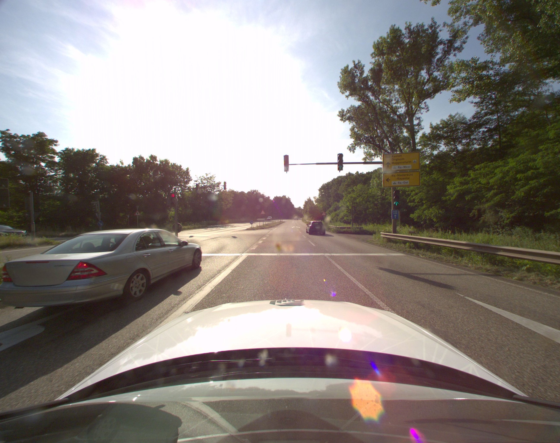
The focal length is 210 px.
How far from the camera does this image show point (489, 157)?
104ft

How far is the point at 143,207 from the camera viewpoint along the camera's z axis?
4049cm

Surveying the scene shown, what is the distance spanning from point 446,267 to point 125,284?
337 inches

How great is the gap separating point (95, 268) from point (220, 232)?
22367mm

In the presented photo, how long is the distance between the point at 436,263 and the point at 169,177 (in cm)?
4722

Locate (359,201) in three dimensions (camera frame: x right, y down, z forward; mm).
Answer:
(13380, -3310, 37126)

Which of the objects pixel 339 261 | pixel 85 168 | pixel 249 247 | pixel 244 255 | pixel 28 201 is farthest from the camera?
pixel 85 168

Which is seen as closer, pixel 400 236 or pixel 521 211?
pixel 400 236

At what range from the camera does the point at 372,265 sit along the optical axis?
704 cm

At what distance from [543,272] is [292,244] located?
33.3 feet

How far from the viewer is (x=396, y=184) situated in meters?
14.1

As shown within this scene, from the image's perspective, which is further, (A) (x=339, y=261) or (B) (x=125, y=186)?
(B) (x=125, y=186)

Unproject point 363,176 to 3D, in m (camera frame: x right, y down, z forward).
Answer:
(27.23, -14.70, 71.55)

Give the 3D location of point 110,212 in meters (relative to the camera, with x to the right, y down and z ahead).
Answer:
(-30.69, -1.27, 37.14)

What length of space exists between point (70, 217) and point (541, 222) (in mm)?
60012

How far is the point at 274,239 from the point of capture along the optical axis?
54.6 feet

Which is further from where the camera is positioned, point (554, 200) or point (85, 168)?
point (85, 168)

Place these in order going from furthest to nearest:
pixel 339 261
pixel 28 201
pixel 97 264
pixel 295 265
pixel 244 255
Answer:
pixel 28 201, pixel 244 255, pixel 339 261, pixel 295 265, pixel 97 264

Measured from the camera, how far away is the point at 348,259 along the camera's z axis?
823 cm

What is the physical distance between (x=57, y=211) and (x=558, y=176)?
62.9m

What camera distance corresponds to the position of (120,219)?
3949cm

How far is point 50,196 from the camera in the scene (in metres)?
35.9

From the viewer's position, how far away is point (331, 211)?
6652cm
